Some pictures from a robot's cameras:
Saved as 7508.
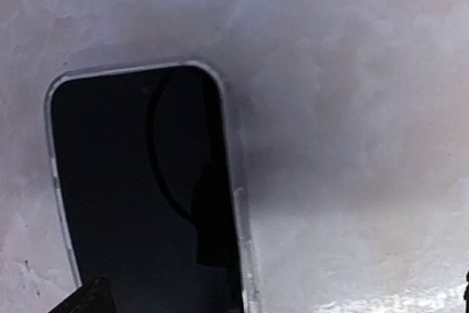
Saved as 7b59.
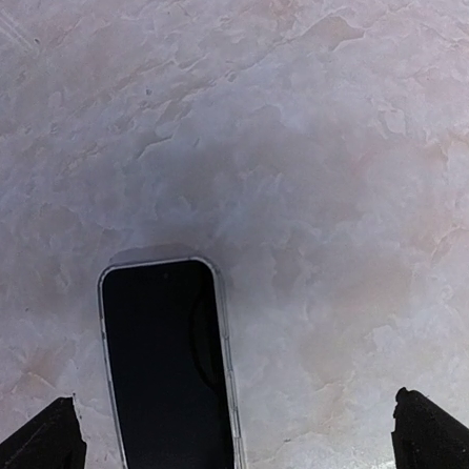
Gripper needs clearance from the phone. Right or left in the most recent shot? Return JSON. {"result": "right"}
